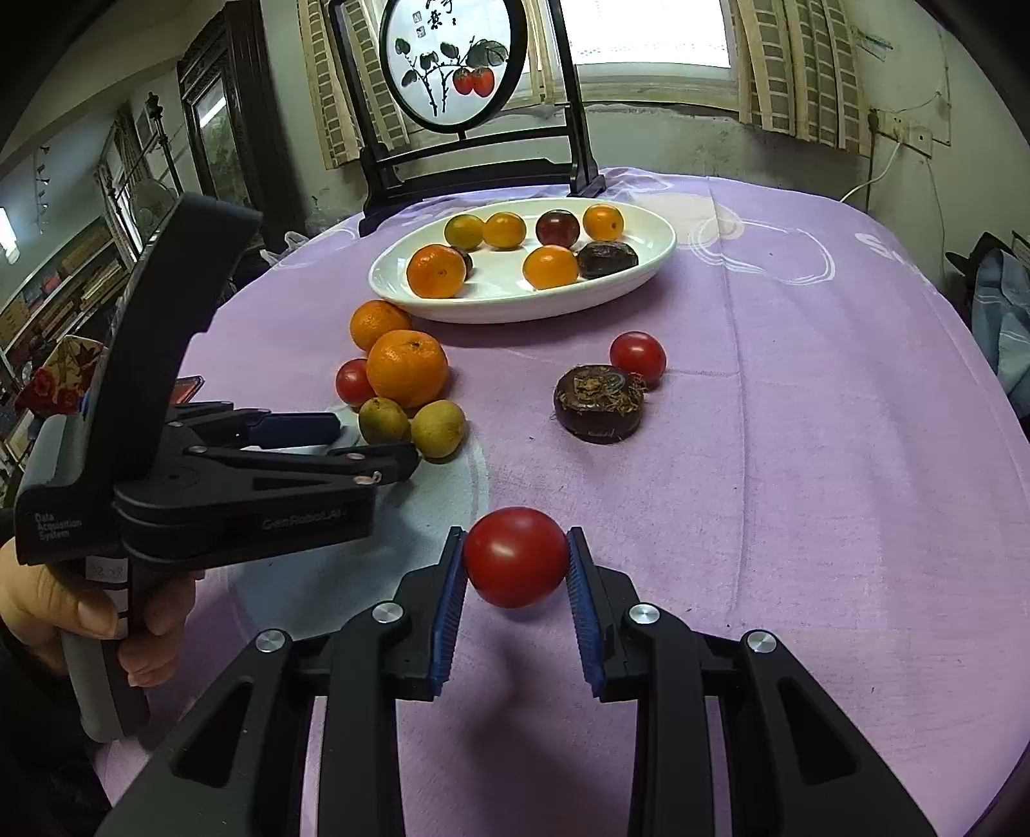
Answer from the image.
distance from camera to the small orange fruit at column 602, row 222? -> 30.6 centimeters.
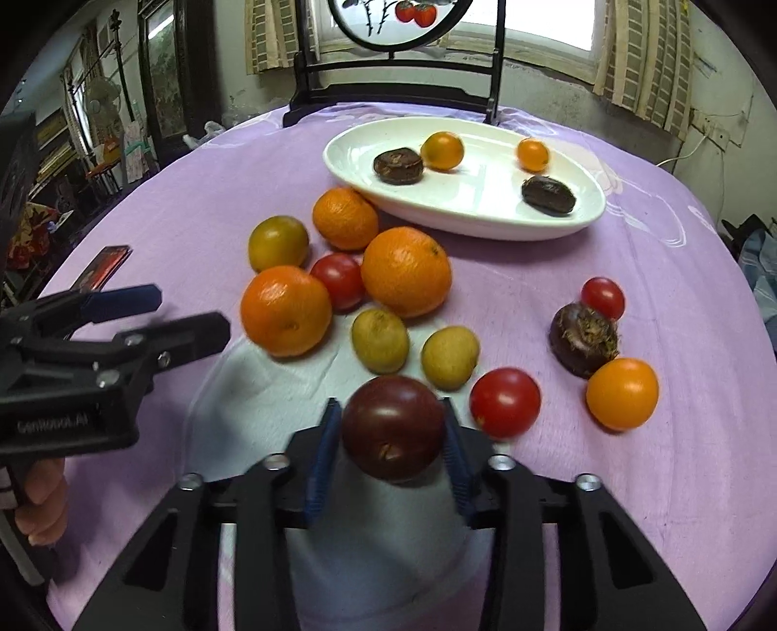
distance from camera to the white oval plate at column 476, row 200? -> 21.9 centimeters.
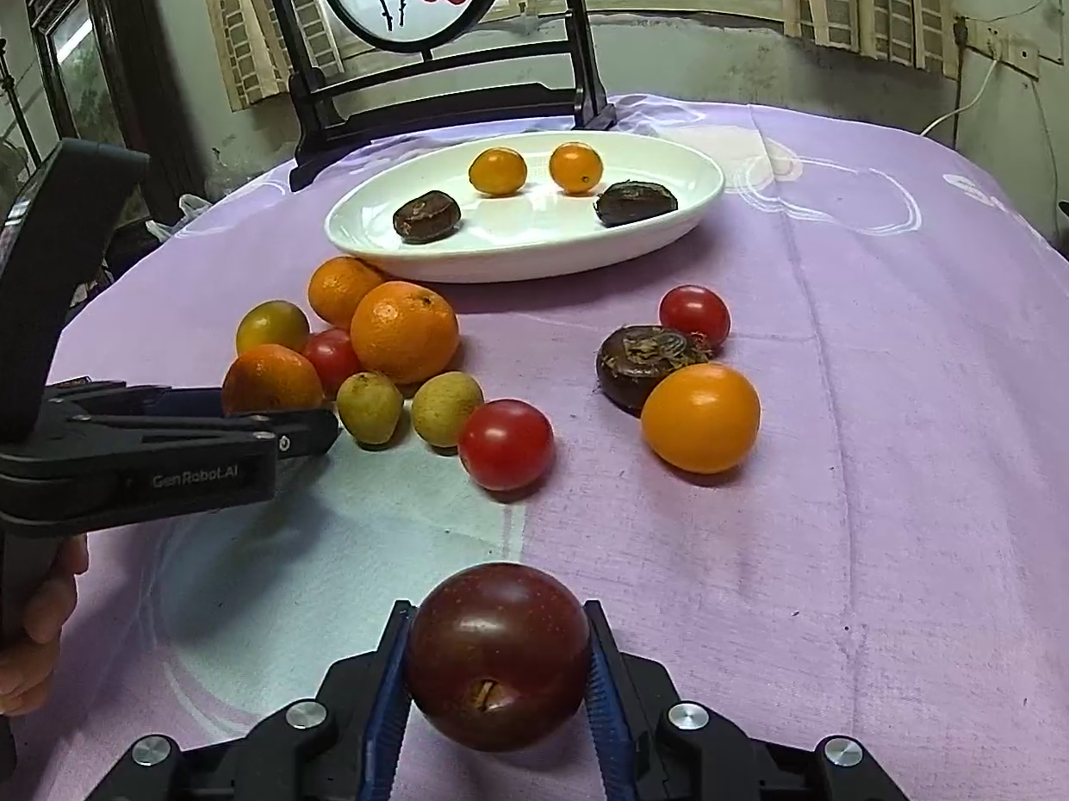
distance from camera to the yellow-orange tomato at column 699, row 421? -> 15.1 centimeters.
